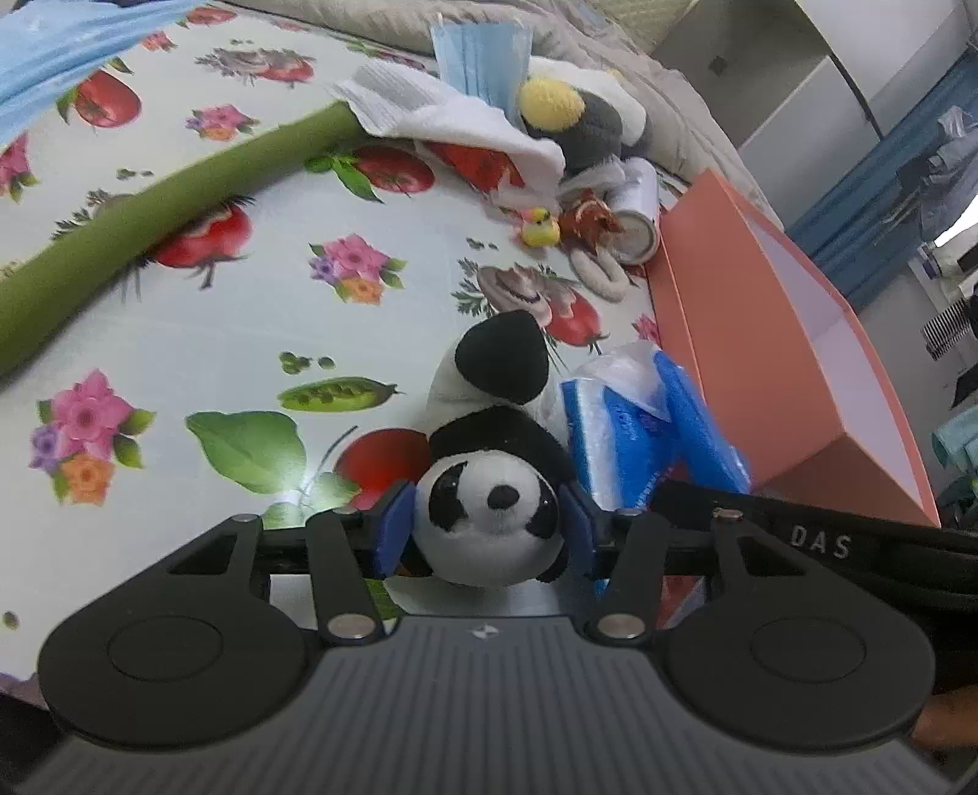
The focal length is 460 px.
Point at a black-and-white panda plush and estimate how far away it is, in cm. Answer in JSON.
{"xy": [487, 528], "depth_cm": 12.6}
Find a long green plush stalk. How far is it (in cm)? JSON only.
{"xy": [123, 227], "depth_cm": 15.9}
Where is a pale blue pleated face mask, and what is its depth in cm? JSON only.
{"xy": [483, 59], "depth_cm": 34.4}
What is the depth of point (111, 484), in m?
0.128
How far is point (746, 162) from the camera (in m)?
1.699
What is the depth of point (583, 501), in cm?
11.8
